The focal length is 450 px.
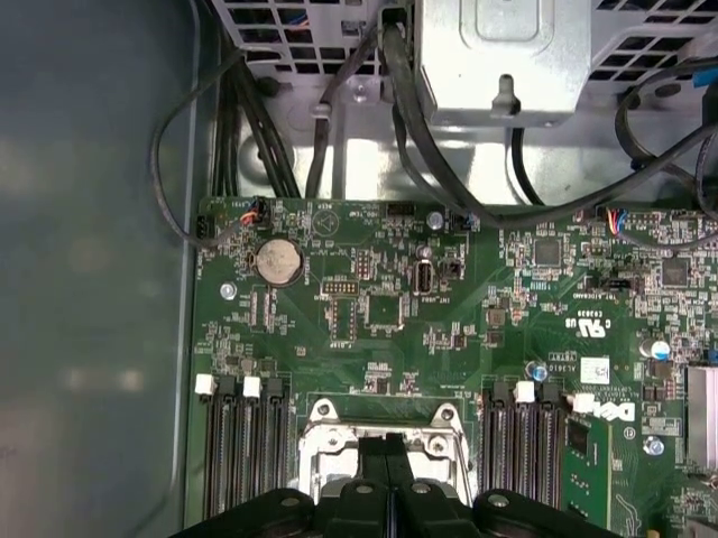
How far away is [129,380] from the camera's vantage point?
0.16m

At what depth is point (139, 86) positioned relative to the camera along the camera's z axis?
0.16 m

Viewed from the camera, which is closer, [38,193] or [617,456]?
[38,193]

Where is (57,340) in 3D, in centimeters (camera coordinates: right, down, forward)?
(-8.2, 1.8, 12.1)

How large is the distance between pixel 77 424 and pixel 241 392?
72 mm

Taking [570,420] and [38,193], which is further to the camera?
[570,420]

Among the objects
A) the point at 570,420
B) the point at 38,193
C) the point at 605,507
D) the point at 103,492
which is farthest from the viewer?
the point at 570,420

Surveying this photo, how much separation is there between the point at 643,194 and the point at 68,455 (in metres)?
0.26

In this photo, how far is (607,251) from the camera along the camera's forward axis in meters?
0.20

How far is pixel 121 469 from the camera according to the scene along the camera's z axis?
155mm

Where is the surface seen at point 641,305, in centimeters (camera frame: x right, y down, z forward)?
(13.0, 1.4, 20.1)

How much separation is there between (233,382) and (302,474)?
0.174ft

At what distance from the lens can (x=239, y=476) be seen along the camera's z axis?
0.656ft

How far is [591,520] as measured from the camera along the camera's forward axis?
17.2cm

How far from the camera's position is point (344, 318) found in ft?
0.67

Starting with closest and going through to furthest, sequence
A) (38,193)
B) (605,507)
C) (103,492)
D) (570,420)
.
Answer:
(38,193) < (103,492) < (605,507) < (570,420)

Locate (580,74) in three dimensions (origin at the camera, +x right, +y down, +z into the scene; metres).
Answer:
(0.063, -0.056, 0.124)

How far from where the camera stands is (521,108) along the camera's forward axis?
125mm

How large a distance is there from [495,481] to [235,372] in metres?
0.13

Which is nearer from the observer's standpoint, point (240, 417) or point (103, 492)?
point (103, 492)

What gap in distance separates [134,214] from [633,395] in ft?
0.73

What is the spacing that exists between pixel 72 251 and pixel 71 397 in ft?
0.14

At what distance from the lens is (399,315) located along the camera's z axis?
20.4cm
